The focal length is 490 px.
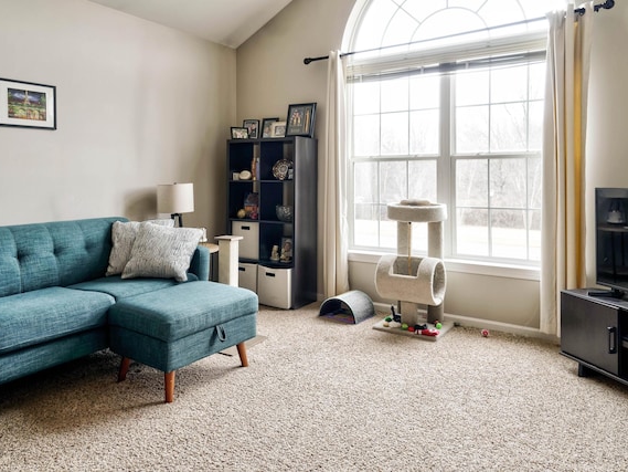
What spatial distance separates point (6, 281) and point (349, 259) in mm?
2635

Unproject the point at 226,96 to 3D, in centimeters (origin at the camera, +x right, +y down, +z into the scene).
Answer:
(-86, -137, 484)

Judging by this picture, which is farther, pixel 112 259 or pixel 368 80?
pixel 368 80

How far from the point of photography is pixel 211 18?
4.27 meters

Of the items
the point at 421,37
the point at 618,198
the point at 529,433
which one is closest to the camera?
the point at 529,433

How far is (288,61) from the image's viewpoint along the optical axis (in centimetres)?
456

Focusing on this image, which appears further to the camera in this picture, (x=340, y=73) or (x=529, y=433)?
(x=340, y=73)

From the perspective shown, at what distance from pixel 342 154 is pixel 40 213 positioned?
2.38 m

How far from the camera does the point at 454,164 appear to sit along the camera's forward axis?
12.8 ft

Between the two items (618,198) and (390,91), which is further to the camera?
(390,91)

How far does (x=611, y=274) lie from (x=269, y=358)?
81.2 inches

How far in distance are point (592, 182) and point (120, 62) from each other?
11.5 ft

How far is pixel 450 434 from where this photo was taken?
2.18 metres

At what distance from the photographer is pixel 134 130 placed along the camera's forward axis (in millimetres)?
3947

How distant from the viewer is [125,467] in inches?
75.3

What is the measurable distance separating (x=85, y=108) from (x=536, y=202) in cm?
337

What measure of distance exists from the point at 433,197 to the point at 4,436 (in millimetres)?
3241

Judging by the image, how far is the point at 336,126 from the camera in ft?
13.9

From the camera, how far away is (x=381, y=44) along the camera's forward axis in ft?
14.0

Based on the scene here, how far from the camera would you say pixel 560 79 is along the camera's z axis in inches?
127

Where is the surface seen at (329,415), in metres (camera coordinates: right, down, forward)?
(0.07, 0.85, 2.35)

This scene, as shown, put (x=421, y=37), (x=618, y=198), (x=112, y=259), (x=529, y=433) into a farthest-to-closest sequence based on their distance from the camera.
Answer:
(x=421, y=37) > (x=112, y=259) > (x=618, y=198) > (x=529, y=433)

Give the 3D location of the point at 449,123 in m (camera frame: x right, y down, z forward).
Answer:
(1.06, -0.88, 3.90)
